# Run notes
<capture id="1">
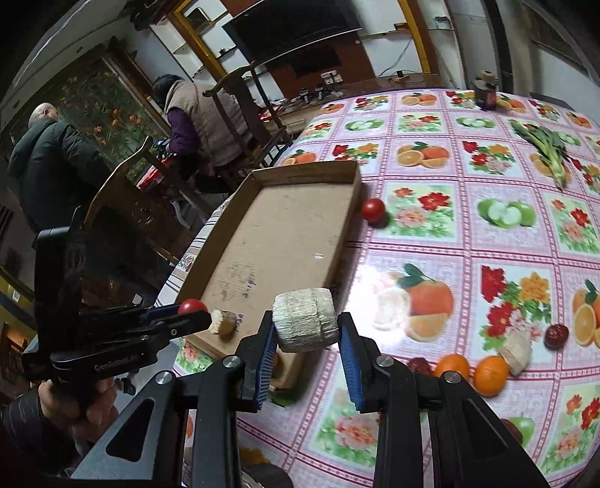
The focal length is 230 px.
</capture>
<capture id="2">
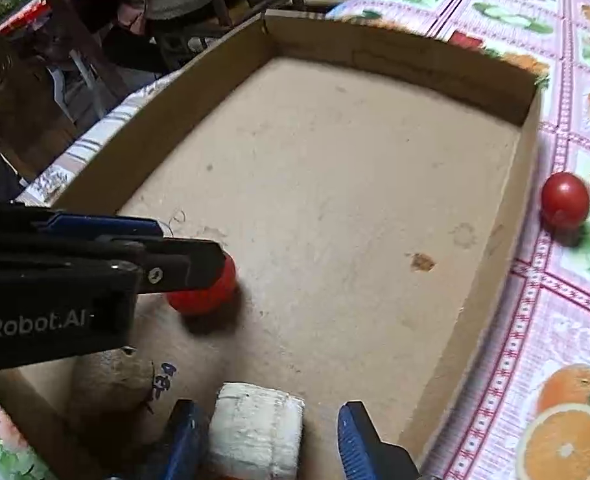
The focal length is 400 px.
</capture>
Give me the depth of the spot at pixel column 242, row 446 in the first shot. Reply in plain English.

In camera coordinates, the spot at pixel column 242, row 446 in the first shot has a depth of 190 millimeters.

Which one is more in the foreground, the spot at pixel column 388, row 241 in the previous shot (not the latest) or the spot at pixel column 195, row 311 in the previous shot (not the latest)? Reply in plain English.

When the spot at pixel column 388, row 241 in the previous shot (not the latest) and the spot at pixel column 195, row 311 in the previous shot (not the latest) are compared by distance to the camera, the closer is the spot at pixel column 195, row 311 in the previous shot (not the latest).

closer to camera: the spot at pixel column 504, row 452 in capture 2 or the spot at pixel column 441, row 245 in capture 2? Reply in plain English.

In the depth comparison of the spot at pixel column 504, row 452 in capture 2 and the spot at pixel column 441, row 245 in capture 2, the closer one is the spot at pixel column 504, row 452 in capture 2.

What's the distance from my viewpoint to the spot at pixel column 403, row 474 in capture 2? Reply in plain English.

The spot at pixel column 403, row 474 in capture 2 has a depth from the camera of 80 millimeters.

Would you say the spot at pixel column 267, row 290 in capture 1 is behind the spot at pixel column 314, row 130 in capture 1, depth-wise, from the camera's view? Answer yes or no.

no

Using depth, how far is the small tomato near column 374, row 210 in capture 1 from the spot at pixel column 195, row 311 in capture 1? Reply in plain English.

distance from the small tomato near column 374, row 210 in capture 1 to the spot at pixel column 195, row 311 in capture 1 is roughly 224 millimeters

